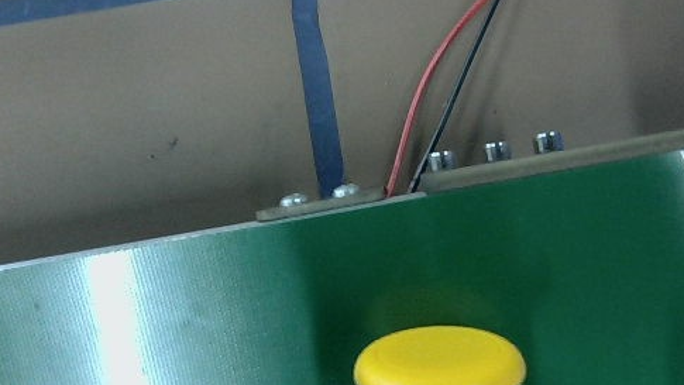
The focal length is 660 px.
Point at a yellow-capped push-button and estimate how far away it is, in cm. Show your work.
Location: (433, 374)
Opposite edges: (354, 374), (525, 374)
Apparent size = 525 - 354 = 171 px
Actual size ≈ 4.2 cm
Distance = focal length * actual size / apparent size = 660 * 4.2 / 171 = 16.2 cm
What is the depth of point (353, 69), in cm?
23.7
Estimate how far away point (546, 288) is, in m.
0.171
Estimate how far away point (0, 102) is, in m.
0.240
